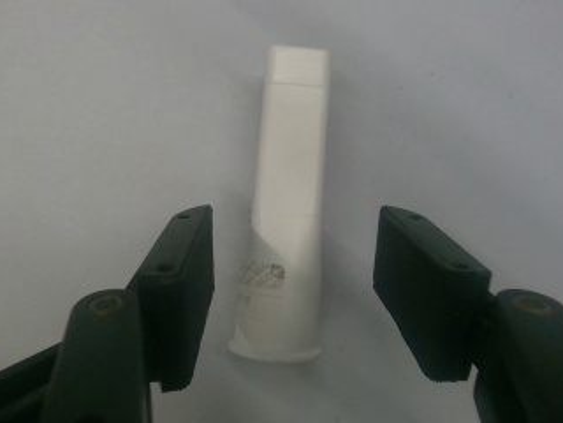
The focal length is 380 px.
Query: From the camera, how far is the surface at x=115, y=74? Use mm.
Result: 128
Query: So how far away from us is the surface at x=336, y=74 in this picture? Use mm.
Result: 133
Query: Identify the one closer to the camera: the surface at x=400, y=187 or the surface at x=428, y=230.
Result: surface at x=428, y=230
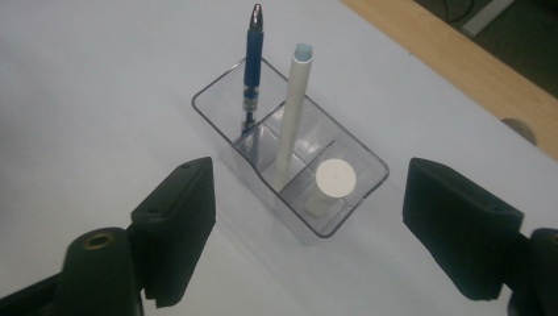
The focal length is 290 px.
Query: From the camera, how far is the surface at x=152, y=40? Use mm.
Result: 336
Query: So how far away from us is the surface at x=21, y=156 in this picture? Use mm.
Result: 280
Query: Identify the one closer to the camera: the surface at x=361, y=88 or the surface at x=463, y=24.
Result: surface at x=361, y=88
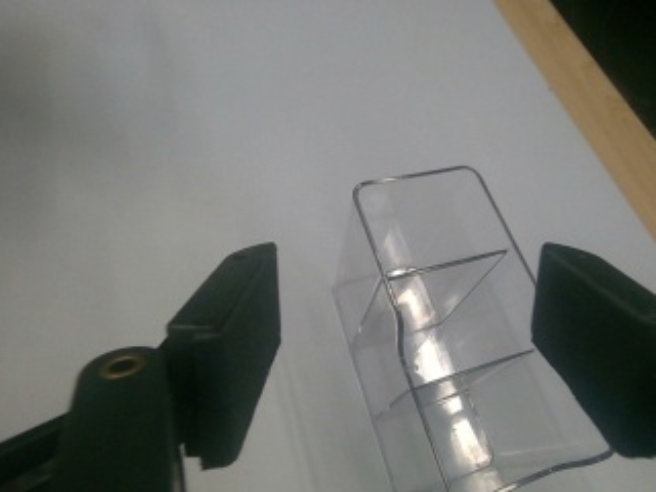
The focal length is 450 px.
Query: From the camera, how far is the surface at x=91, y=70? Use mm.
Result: 345
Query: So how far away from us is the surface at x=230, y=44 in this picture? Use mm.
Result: 375
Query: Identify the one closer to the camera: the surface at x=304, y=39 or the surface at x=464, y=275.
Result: surface at x=464, y=275
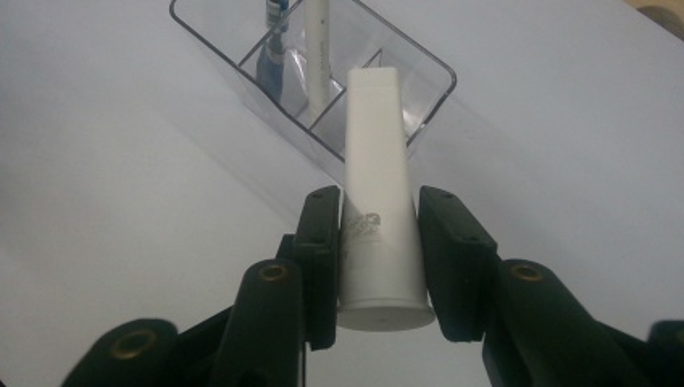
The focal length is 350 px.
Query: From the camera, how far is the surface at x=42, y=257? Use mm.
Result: 250
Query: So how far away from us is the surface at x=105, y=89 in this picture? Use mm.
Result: 269
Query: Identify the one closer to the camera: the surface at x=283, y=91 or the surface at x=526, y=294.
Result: surface at x=526, y=294
